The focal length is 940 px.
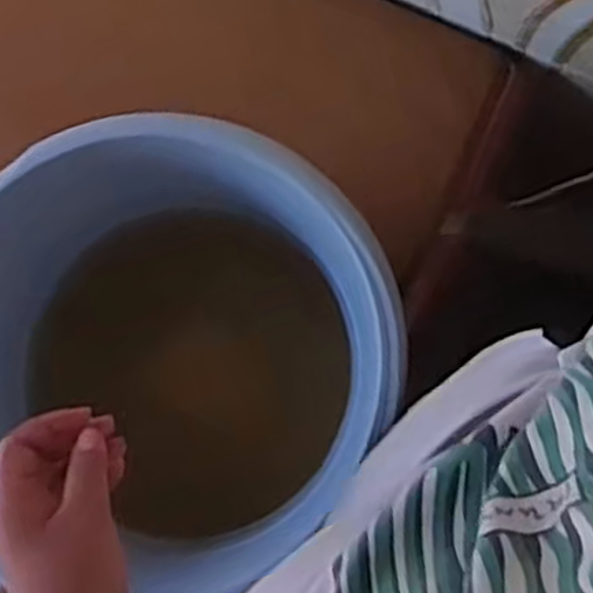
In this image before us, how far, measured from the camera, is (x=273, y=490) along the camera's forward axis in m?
0.945

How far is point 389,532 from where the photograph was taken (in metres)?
0.389

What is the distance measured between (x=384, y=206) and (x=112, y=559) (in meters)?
0.530

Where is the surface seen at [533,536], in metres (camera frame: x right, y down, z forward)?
(0.085, 0.086, 0.338)

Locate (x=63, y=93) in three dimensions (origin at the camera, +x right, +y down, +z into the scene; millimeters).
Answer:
(-218, -191, 897)

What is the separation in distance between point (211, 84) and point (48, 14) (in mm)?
162

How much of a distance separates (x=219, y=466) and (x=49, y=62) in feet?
1.348

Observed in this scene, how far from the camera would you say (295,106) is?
0.933 meters

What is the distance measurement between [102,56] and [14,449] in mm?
491

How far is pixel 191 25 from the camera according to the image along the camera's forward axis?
0.910m

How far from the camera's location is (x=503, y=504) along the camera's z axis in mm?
353

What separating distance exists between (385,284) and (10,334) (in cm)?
29.3

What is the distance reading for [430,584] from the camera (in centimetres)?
35.9

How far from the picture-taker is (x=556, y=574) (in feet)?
1.035

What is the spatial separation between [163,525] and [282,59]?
1.501 ft

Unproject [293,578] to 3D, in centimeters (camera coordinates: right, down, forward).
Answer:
(-0.1, 11.9, 40.7)

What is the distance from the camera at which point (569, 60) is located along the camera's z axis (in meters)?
0.842

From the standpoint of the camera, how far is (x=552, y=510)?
0.344 metres
